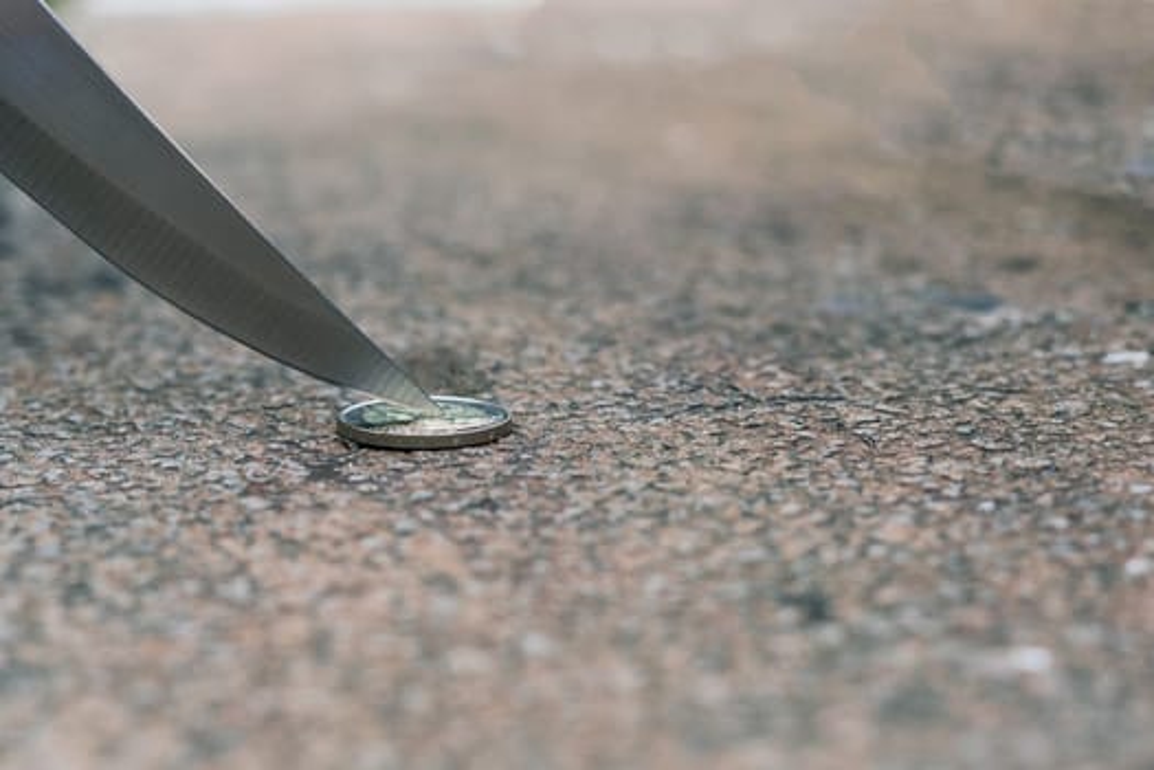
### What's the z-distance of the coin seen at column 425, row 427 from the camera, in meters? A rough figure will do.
~0.29 m

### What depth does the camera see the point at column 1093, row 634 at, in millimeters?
~235 mm

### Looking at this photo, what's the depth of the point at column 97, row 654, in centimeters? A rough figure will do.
~24 cm

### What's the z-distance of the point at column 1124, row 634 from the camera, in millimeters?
~235 mm

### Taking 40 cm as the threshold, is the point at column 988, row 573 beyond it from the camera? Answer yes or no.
No

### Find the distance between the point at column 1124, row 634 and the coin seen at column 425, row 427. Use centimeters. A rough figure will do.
~11 cm

